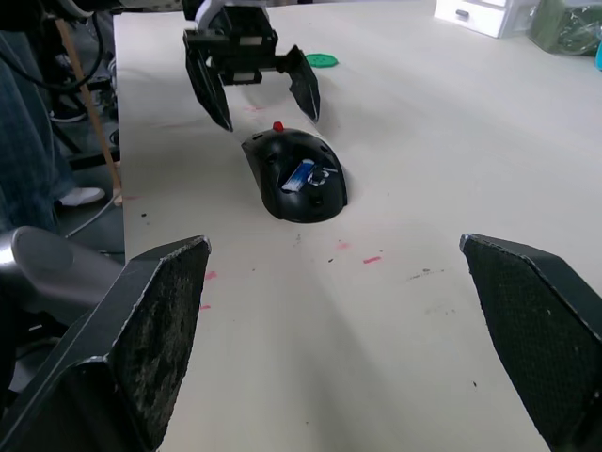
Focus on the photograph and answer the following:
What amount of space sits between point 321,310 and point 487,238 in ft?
0.421

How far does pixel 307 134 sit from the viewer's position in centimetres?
29.8

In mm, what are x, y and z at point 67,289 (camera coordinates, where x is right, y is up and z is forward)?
(-241, -71, 383)

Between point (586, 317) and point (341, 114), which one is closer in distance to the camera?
point (586, 317)

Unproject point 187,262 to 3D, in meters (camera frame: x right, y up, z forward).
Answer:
(-0.026, -0.010, 0.086)

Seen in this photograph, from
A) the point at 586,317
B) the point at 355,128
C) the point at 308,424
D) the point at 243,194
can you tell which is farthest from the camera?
the point at 355,128

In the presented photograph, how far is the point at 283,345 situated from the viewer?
0.626ft

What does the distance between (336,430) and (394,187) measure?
0.194 metres

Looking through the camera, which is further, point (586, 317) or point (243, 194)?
point (243, 194)

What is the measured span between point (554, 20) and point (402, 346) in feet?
2.094

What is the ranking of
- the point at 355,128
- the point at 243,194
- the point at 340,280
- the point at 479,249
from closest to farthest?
the point at 479,249 < the point at 340,280 < the point at 243,194 < the point at 355,128

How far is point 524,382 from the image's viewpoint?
7.6 centimetres

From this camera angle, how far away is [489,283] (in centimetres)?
8.9

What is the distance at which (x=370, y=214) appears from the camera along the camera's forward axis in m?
0.276

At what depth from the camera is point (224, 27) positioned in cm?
29.9

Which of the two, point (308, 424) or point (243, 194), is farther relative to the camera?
point (243, 194)

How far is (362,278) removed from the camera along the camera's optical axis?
228 millimetres

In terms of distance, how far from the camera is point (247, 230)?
0.852ft

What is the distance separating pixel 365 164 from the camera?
1.074 ft

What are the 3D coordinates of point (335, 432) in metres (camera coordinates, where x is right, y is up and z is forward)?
(0.015, -0.091, 0.159)

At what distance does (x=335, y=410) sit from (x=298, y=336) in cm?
4.1

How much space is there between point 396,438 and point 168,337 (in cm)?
12.8

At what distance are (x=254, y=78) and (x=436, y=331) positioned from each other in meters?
0.261
